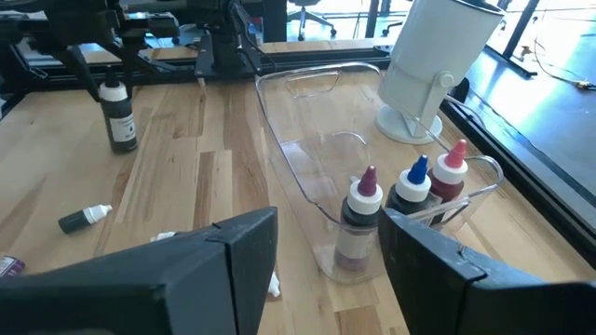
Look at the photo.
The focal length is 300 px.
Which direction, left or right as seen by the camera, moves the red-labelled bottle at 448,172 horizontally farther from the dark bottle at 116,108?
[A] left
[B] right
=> B
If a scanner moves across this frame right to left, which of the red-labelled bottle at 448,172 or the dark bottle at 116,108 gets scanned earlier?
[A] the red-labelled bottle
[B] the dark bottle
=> A
